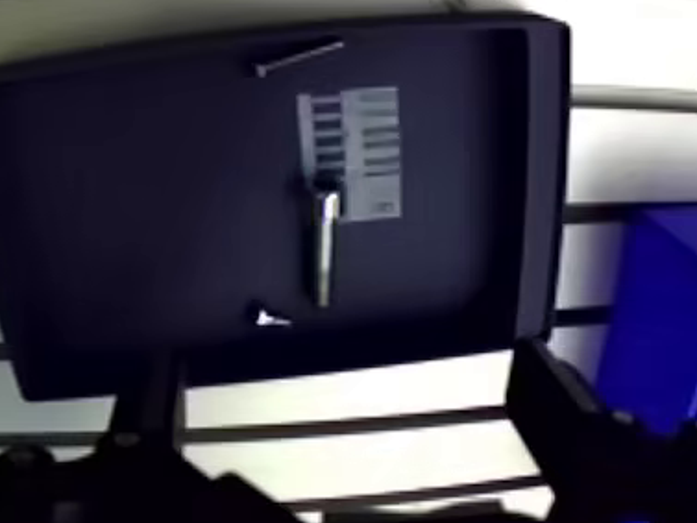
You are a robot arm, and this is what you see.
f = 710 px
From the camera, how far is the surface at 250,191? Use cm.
25.4 centimeters

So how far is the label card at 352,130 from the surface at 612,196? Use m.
0.119 meters

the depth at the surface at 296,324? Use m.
0.280 meters

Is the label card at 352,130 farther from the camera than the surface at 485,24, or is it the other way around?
The label card at 352,130

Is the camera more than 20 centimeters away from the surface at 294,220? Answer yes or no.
Yes

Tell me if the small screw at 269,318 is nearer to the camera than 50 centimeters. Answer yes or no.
Yes

